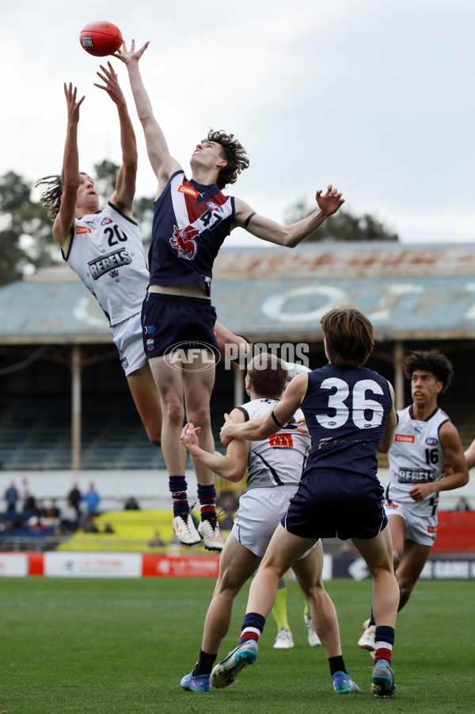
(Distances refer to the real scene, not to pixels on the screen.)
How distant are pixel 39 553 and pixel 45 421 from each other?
1407 cm

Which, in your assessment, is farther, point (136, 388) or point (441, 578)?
point (441, 578)

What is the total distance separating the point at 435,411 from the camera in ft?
32.1

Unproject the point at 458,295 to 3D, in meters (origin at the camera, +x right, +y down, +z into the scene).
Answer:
(8.31, -2.29, 35.31)

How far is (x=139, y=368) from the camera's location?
7922mm

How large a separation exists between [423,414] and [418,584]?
44.4 feet

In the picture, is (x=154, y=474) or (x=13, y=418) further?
(x=13, y=418)

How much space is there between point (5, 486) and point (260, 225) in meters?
28.5

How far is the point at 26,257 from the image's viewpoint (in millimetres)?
74062

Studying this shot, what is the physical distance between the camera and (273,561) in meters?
6.27

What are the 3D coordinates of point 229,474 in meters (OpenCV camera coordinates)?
(-0.05, 0.84, 6.74)

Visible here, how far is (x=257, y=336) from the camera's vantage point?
1328 inches

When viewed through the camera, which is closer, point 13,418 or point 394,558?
point 394,558

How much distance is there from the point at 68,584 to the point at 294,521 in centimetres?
1709

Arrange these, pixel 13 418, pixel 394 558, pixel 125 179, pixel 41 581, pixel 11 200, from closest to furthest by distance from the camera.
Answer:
pixel 125 179 → pixel 394 558 → pixel 41 581 → pixel 13 418 → pixel 11 200

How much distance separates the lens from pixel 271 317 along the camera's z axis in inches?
1371

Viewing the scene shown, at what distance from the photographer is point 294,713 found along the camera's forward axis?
5578 millimetres

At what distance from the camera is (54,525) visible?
30.0m

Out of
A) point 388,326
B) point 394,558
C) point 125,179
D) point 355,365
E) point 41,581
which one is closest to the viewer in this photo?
point 355,365

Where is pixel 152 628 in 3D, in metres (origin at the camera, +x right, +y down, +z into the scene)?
(-1.13, 3.58, 12.45)

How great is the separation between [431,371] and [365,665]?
296 cm

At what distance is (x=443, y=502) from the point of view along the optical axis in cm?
3148

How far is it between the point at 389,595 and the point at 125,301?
3.33 meters
